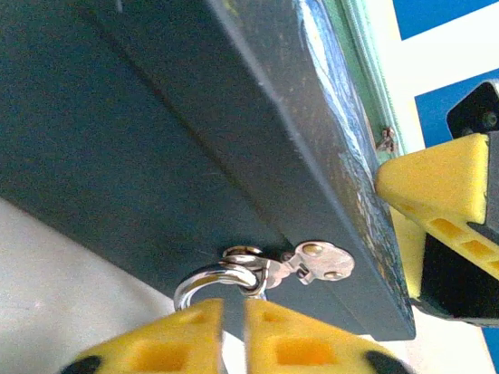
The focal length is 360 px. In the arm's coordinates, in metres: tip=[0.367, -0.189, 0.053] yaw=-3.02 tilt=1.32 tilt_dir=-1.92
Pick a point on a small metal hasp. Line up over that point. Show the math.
Small metal hasp: pixel (321, 262)
Spot straight below the gripper: (125, 331)
Error right in the picture ≈ 0.003 m
Error up in the picture ≈ 0.011 m
Picture right, in the arm's axes = (cos(yaw), sin(yaw)) = (cos(-3.02), sin(-3.02)) = (-0.993, -0.121)
Picture up, in the arm's axes = (-sin(yaw), cos(yaw)) = (0.121, -0.993)
Move = error right · picture right + error up · picture up = 0.003 · (-0.993, -0.121) + 0.011 · (0.121, -0.993) = (-0.002, -0.011) m
Target = tip + move = (0.367, -0.189) + (-0.002, -0.011) = (0.365, -0.200) m
Distance to move = √((-0.002)² + (-0.011)²) = 0.011 m
Lined up already (within 0.02 m)? 0.011 < 0.02, so yes
